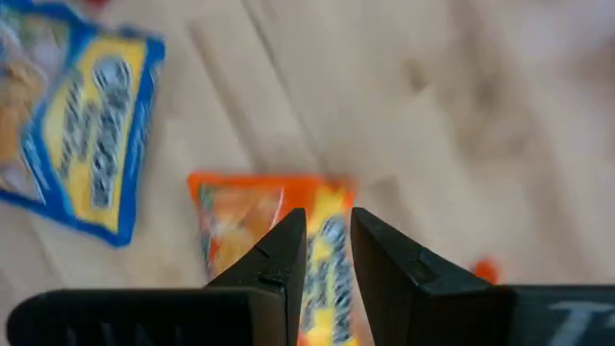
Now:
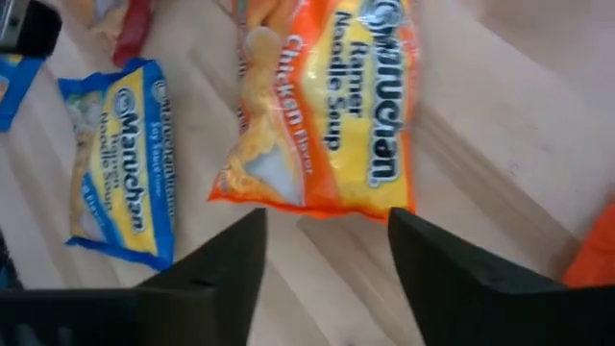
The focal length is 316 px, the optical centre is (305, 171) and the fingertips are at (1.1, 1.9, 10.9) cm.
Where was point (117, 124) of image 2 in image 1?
[98, 93]
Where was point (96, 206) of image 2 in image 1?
[42, 168]
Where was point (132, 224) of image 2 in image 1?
[92, 199]
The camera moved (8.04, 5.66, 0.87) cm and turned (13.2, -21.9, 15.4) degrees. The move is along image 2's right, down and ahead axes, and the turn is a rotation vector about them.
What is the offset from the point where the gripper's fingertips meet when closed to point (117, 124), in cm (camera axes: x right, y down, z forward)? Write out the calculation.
Same point in image 1: (98, 93)
Lens distortion: small
With the camera's turn undone = (98, 93) rotated by (-13.2, 21.9, -15.4) degrees = (241, 207)
Disparity in x = 241 - 117 = 124 px
Pixels from centre = 241 - 305 = -64 px
Depth = (focal length * move right - pixels from centre * move ahead) / disparity = (316 * 8.04 - (-64) * 0.87) / 124 = (2540.64 - (-55.68)) / 124 = 2596.32 / 124 = 20.9 cm
Right of the camera = (x - centre x) * depth / focal length = (117 - 305) * 20.9 / 316 = -12.4 cm
Down from the camera = (y - centre y) * depth / focal length = (124 - 171) * 20.9 / 316 = -3.1 cm
Offset = (right, down, depth) - fingertips = (-12.4, -3.1, 20.9) - (1.1, 1.9, 10.9) = (-13.5, -5.0, 10.0) cm
Between the fingers? no
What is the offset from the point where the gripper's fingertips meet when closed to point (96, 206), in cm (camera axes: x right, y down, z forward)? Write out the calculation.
Same point in image 1: (42, 168)
Lens distortion: small
With the camera's turn undone = (42, 168) rotated by (-13.2, 21.9, -15.4) degrees = (212, 281)
Disparity in x = 212 - 96 = 116 px
Pixels from centre = 212 - 305 = -93 px
Depth = (focal length * move right - pixels from centre * move ahead) / disparity = (316 * 8.04 - (-93) * 0.87) / 116 = (2540.64 - (-80.91)) / 116 = 2621.55 / 116 = 22.6 cm
Right of the camera ~ -15.1 cm
Down from the camera ~ 2.5 cm
Offset = (right, down, depth) - fingertips = (-15.1, 2.5, 22.6) - (1.1, 1.9, 10.9) = (-16.2, 0.6, 11.7) cm
Between the fingers? no
